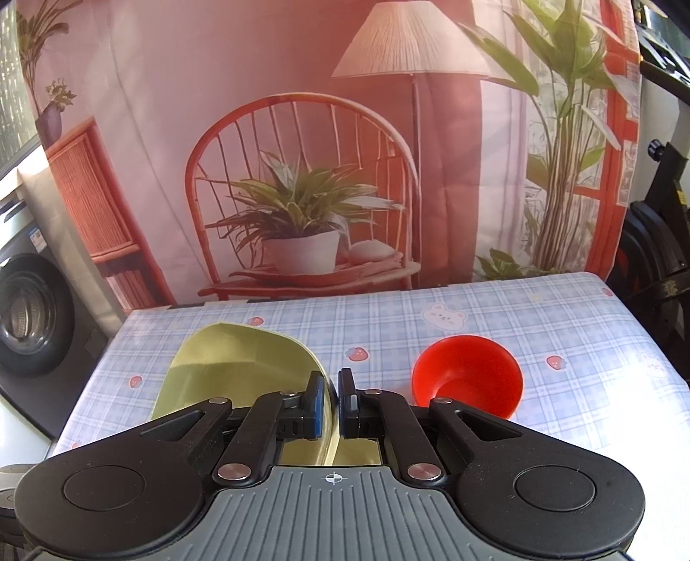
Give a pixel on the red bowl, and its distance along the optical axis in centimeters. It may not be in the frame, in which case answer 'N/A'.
(x=468, y=380), 35 cm

